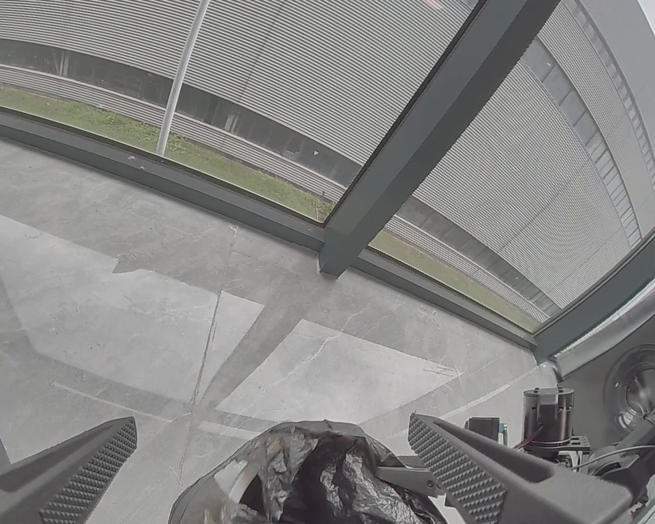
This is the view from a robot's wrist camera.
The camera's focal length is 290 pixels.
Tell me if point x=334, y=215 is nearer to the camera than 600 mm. no
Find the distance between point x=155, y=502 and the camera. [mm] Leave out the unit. 271
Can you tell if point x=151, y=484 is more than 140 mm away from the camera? yes
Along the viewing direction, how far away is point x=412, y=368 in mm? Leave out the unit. 788
